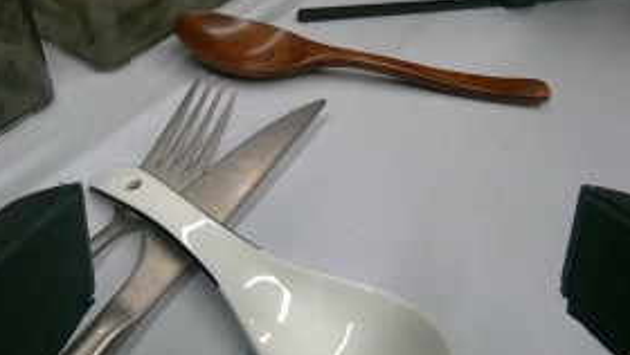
Operator: Give the 3D distance separating pixel (237, 57) and the white spoon at (291, 313). No need to be exact.
Robot: about 0.13 meters
Operator: Would you say pixel (37, 165) sits under 0.43 meters away from the camera? (yes/no)
Robot: yes
Operator: How far into the scene is pixel (118, 73), counting from the camera? No need to be exact.
Robot: about 0.22 meters
